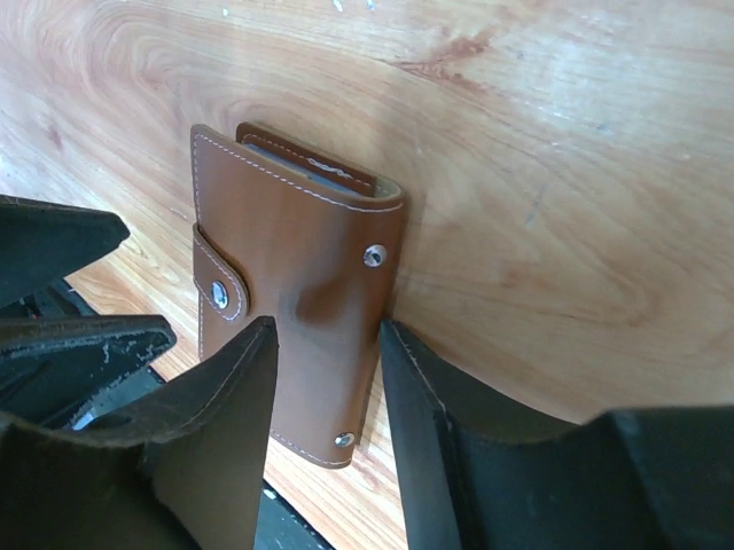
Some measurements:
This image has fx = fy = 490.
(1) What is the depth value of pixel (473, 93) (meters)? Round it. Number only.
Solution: 0.11
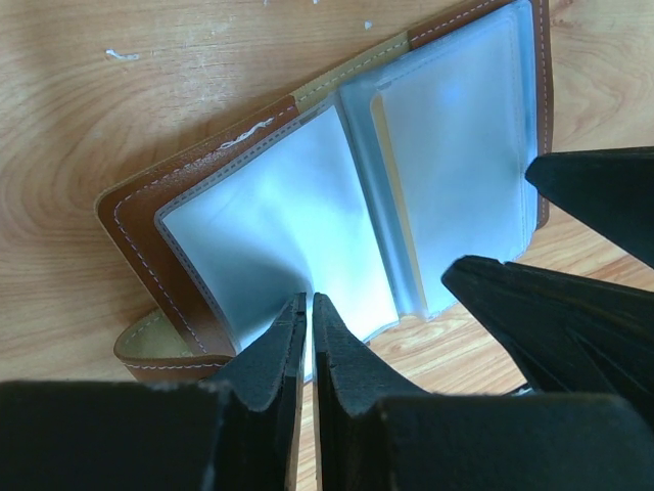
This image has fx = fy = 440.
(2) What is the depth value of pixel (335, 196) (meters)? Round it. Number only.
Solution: 0.14
